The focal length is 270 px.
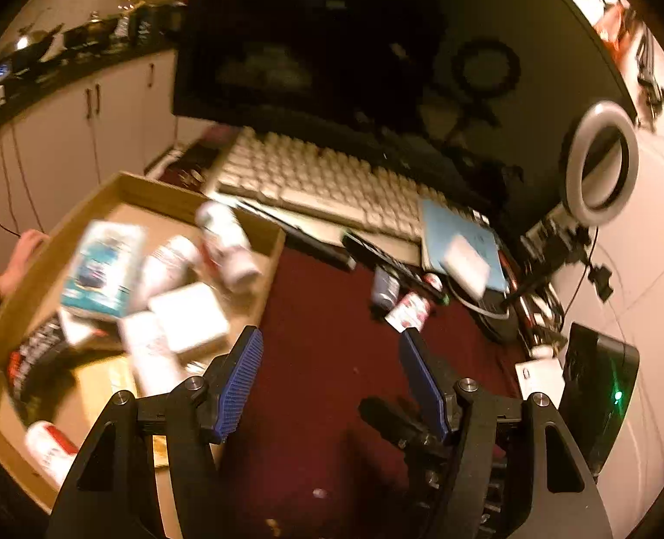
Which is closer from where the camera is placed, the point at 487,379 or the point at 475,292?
the point at 487,379

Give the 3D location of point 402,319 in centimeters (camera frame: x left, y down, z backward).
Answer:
(-7.6, 5.3, -27.5)

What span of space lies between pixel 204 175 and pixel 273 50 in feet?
0.604

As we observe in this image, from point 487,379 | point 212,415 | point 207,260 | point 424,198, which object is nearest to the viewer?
point 212,415

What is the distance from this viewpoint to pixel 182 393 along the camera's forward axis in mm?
68

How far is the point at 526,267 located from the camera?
0.379m

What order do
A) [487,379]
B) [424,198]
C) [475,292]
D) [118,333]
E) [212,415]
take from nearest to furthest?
1. [212,415]
2. [118,333]
3. [487,379]
4. [475,292]
5. [424,198]

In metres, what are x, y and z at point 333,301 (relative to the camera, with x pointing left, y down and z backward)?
(-0.001, 0.031, -0.263)

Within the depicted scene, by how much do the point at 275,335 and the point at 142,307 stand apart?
0.367 feet

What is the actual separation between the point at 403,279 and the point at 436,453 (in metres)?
0.216

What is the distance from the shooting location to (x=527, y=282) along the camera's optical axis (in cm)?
29.9

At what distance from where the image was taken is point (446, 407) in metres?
0.068

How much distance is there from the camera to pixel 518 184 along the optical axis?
1.274 feet

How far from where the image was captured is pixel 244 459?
5.65 inches

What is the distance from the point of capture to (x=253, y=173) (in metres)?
0.292

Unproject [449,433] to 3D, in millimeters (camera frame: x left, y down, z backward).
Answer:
(-34, 47, -61)

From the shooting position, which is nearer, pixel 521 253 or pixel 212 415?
pixel 212 415

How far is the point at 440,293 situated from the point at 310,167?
22.8cm

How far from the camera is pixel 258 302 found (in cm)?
19.0

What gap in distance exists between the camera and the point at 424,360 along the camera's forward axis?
0.294ft

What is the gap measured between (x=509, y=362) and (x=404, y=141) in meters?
0.351

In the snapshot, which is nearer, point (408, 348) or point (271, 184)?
point (408, 348)

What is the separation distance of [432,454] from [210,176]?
34.4cm
